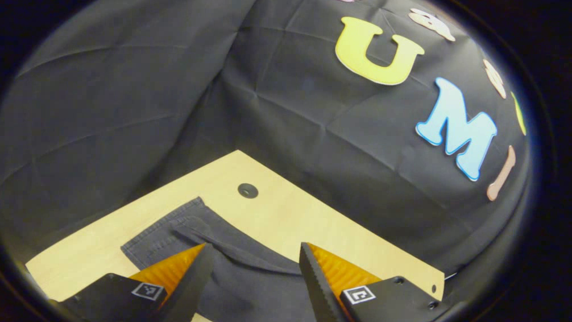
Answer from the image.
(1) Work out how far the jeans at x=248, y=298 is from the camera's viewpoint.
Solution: Roughly 8.9 in
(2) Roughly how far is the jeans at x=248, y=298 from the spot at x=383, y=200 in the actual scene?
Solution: Roughly 25.3 in
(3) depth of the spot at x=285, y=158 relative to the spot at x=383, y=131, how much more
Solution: Roughly 9.3 in
